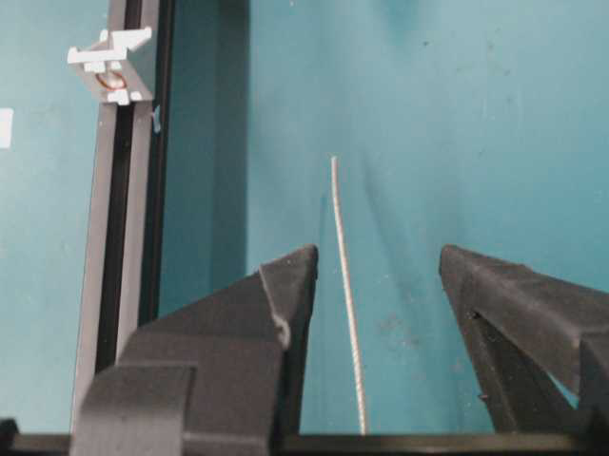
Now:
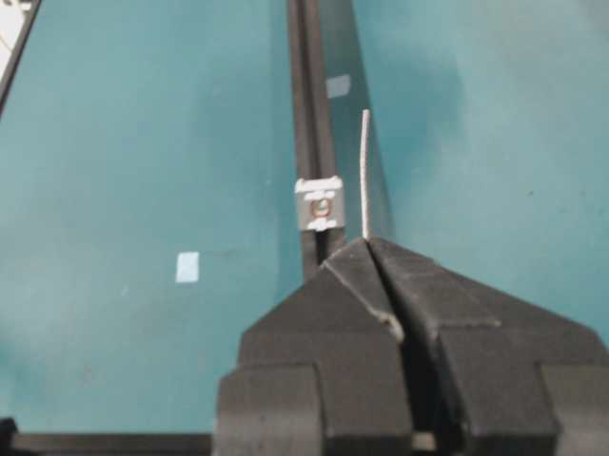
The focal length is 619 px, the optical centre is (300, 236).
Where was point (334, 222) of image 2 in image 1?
[138, 94]
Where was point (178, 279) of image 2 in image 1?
out of view
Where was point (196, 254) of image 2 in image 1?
[10, 111]
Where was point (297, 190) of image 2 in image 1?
[70, 61]
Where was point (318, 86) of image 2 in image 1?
out of view
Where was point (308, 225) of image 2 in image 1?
[107, 97]
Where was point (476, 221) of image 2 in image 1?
[349, 80]
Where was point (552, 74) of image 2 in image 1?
out of view
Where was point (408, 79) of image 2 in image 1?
out of view
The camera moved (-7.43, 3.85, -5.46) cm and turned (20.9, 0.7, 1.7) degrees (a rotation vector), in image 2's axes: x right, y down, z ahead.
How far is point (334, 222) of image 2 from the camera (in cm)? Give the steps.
In image 1: (138, 94)
Lens distortion: small
Without the rotation = (138, 94) rotated by (-20.9, -0.7, -1.7) degrees = (131, 328)
Disparity in x = 131 - 334 = -203 px
Pixels from centre = 131 - 300 = -169 px
Depth = (focal length * move right - pixels from centre * move ahead) / disparity = (619 * (-7.43) - (-169) * (-5.46)) / (-203) = (-4599.17 - 922.74) / (-203) = -5521.91 / (-203) = 27.2 cm
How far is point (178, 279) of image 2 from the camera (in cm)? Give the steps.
In image 1: out of view, so can't triangulate
Depth: about 30.9 cm
